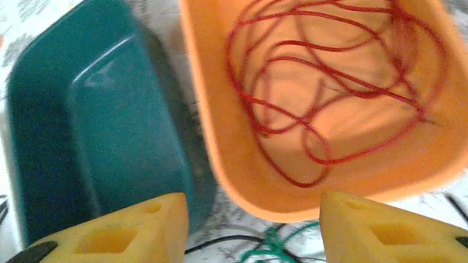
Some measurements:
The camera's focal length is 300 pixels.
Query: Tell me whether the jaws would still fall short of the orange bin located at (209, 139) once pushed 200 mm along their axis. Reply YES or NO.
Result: NO
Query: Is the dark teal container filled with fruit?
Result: No, it is not.
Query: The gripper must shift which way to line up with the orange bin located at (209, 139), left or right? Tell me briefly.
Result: Left, as far as I can tell.
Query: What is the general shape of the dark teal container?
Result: Rectangular with rounded corners.
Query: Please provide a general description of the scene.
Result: An orange container holding a loosely tangled red cord stands beside a dark teal container that appears empty, both on a light, mottled surface. Green and black cords lie near the bottom of the view, where two yellow gripper fingers are also visible.
